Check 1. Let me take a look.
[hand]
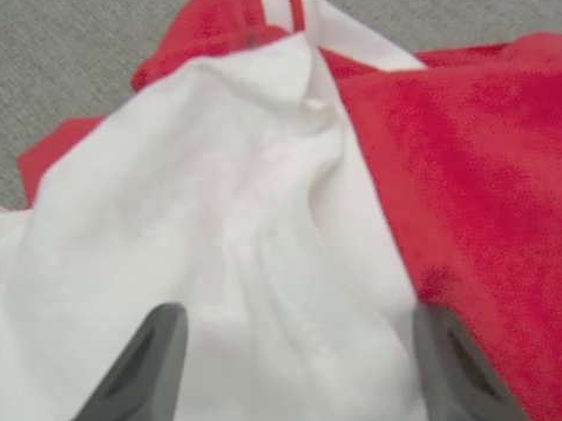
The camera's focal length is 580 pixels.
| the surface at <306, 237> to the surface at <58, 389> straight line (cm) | 6 |
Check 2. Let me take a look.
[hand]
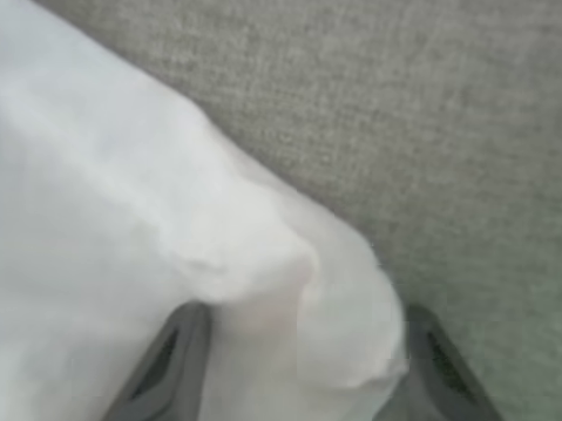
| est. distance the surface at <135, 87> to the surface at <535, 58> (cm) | 6 |
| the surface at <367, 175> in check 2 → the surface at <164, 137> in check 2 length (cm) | 3 |
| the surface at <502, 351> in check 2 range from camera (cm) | 9 |
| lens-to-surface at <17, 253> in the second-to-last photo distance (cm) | 12 |
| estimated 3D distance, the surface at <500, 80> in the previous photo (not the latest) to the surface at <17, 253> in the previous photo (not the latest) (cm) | 10 |
